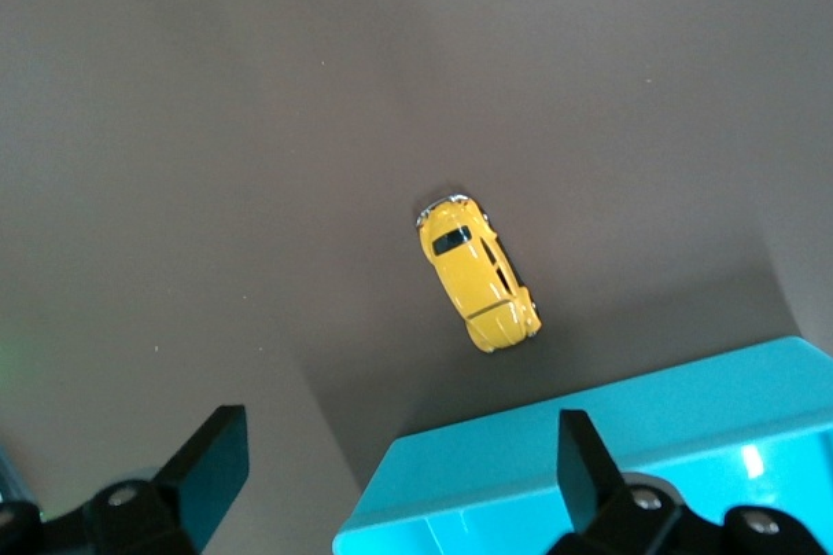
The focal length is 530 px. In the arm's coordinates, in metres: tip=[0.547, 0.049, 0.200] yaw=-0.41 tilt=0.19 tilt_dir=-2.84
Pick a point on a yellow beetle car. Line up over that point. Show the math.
Yellow beetle car: pixel (461, 246)
Going straight down, the gripper lands at: (462, 257)
Error right in the image ~ -0.001 m
Error up in the image ~ 0.007 m
Image right, in the arm's axes = (cos(yaw), sin(yaw)) = (cos(-0.41), sin(-0.41)) = (0.917, -0.399)
Image up, in the arm's axes = (-sin(yaw), cos(yaw)) = (0.399, 0.917)
Move = error right * image right + error up * image up = -0.001 * (0.917, -0.399) + 0.007 * (0.399, 0.917) = (0.002, 0.007) m
Goal = tip + move = (0.547, 0.049) + (0.002, 0.007) = (0.549, 0.056) m
Distance to move = sqrt(0.002**2 + 0.007**2) = 0.007 m
Lined up already (within 0.02 m)? 0.007 < 0.02, so yes
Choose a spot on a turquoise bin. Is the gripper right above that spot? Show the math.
Turquoise bin: pixel (770, 425)
Going straight down, the gripper lands at: (462, 257)
Error right in the image ~ 0.162 m
Error up in the image ~ -0.065 m
Image right, in the arm's axes = (cos(yaw), sin(yaw)) = (cos(-0.41), sin(-0.41)) = (0.917, -0.399)
Image up, in the arm's axes = (-sin(yaw), cos(yaw)) = (0.399, 0.917)
Move = error right * image right + error up * image up = 0.162 * (0.917, -0.399) + (-0.065) * (0.399, 0.917) = (0.123, -0.124) m
Goal = tip + move = (0.547, 0.049) + (0.123, -0.124) = (0.670, -0.075) m
Distance to move = sqrt(0.123**2 + (-0.124)**2) = 0.175 m
Lined up (within 0.02 m)? 0.175 >= 0.02, so no
